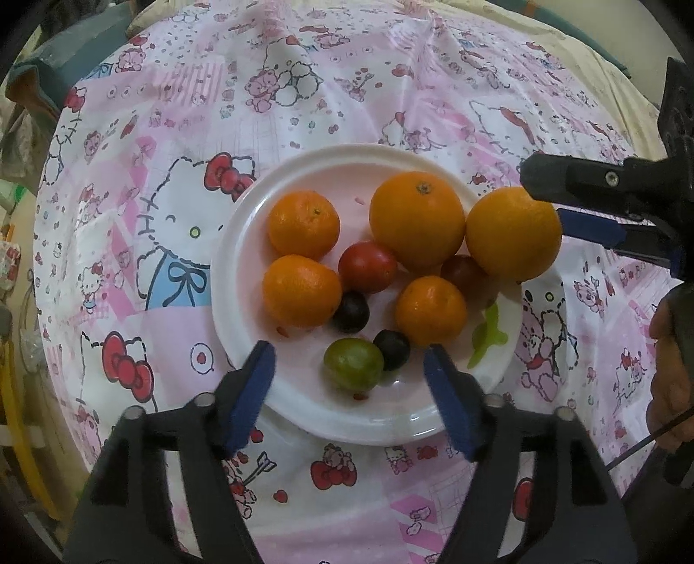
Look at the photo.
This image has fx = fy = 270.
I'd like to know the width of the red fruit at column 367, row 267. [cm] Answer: 3.2 centimetres
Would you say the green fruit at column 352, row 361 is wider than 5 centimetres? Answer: No
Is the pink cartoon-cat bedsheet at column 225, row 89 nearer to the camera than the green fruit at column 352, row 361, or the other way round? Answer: The green fruit
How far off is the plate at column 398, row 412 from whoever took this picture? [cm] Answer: 13.1 centimetres
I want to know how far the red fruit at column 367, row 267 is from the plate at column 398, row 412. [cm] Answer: 8.2 centimetres
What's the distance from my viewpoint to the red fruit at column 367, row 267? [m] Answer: 0.145 metres
